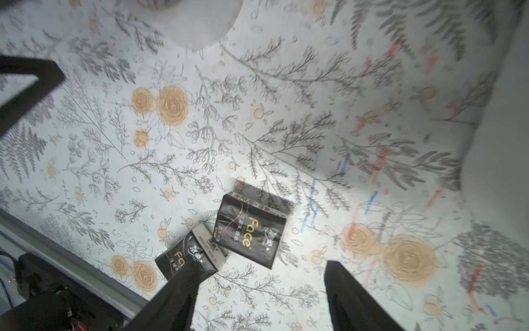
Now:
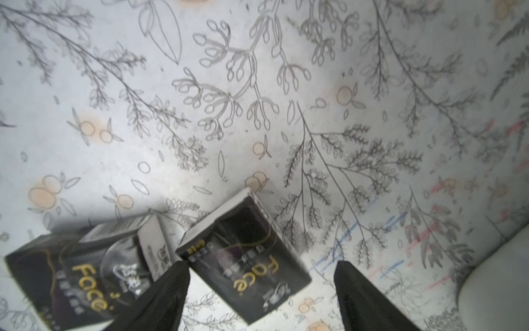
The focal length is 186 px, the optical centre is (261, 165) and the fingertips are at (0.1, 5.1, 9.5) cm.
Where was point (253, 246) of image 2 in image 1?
[239, 216]
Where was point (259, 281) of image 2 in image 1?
[253, 235]
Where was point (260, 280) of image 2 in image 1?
[254, 234]
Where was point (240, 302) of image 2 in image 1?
[253, 254]
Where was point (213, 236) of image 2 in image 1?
[218, 222]
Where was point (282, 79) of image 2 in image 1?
[225, 127]
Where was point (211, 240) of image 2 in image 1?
[218, 224]
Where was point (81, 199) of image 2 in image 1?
[174, 228]
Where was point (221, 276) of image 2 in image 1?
[233, 241]
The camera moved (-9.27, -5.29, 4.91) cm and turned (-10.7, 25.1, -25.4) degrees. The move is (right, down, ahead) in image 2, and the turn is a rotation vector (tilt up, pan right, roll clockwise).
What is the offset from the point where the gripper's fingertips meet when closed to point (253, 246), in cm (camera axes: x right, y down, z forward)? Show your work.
In image 1: (239, 216)
Lens distortion: small
Corrected for the turn = (239, 216) rotated by (10.7, -25.1, 25.4) degrees = (134, 150)
Disparity in x = 134 - 253 = -119 px
Pixels from centre = 134 - 261 = -127 px
Depth = (focal length × move right - pixels from centre × move ahead) / disparity = (186 × (-9.27) - (-127) × 4.91) / (-119) = (-1724.22 - (-623.57)) / (-119) = -1100.65 / (-119) = 9.2 cm
Right of the camera ≈ -0.4 cm
Down from the camera ≈ 3.8 cm
From the fingertips = (right, down, depth) - fingertips = (-0.4, 3.8, 9.2) - (0.1, 5.1, 9.5) = (-0.5, -1.3, -0.3) cm
Between the fingers? maybe
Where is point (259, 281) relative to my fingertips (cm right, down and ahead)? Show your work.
In image 1: (253, 235)
Lens distortion: small
Corrected for the turn = (253, 235) rotated by (10.7, -25.1, 25.4) degrees = (143, 175)
Disparity in x = 143 - 259 = -116 px
Pixels from centre = 143 - 261 = -118 px
Depth = (focal length × move right - pixels from centre × move ahead) / disparity = (186 × (-9.27) - (-118) × 4.91) / (-116) = (-1724.22 - (-579.38)) / (-116) = -1144.84 / (-116) = 9.9 cm
Right of the camera ≈ -0.1 cm
Down from the camera ≈ 5.7 cm
From the fingertips = (right, down, depth) - fingertips = (-0.1, 5.7, 9.9) - (0.1, 5.1, 9.5) = (-0.2, 0.6, 0.4) cm
Between the fingers? yes
